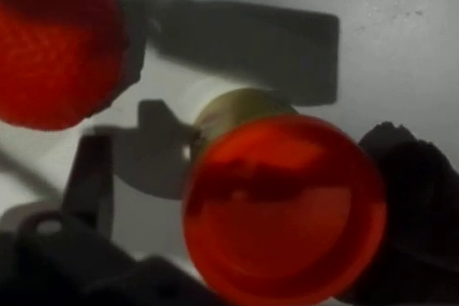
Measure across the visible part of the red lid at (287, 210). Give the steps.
Actual span ≈ 5.1 cm
Edges: (182, 226), (385, 196)
Span in pixels = √((385 - 182)² + (226 - 196)²) = 205 px
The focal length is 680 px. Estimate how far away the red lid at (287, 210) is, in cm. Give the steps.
Distance = focal length · actual span / span in pixels = 680 · 5.1 / 205 = 16.9 cm
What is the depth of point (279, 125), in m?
0.164
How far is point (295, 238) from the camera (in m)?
0.170
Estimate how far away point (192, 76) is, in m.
0.214
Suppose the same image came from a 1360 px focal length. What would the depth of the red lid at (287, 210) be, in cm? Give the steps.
Distance = focal length · actual span / span in pixels = 1360 · 5.1 / 205 = 33.8 cm
